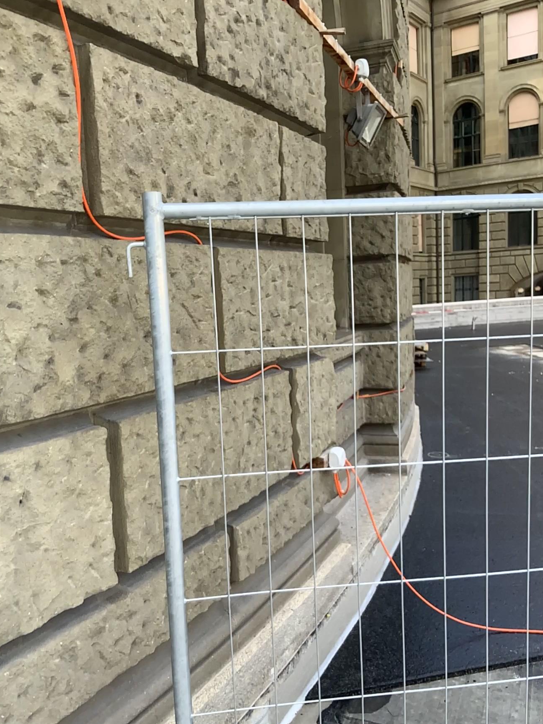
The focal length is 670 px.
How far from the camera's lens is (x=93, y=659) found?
181 cm

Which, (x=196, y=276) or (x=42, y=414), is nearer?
(x=42, y=414)

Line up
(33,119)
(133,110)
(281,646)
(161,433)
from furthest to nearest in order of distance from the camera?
(281,646) → (133,110) → (33,119) → (161,433)

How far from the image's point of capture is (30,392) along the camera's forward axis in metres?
1.63

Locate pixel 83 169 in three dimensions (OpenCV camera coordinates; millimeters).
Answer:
(-497, -508, 1793)

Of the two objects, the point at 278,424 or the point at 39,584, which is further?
the point at 278,424

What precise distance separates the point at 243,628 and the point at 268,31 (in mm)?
2338

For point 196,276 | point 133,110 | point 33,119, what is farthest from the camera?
point 196,276

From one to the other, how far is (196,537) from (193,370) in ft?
1.83

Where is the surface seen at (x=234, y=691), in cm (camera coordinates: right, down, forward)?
(-13, 114, 231)

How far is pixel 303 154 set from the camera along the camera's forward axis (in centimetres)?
308

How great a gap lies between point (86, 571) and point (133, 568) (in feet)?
0.72

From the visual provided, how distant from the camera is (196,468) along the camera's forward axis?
2238mm

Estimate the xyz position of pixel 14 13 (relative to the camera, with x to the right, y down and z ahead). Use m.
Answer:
(-0.60, -0.81, 1.58)

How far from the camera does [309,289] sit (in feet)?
10.1

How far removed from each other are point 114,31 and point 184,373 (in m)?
1.02

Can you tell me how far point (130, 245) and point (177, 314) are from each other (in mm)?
380

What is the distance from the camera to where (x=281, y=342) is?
2.83m

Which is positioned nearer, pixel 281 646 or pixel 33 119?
pixel 33 119

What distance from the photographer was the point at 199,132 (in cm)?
226

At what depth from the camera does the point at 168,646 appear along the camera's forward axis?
2157 mm

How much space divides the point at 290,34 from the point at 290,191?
2.17 feet

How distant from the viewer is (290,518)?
295 cm
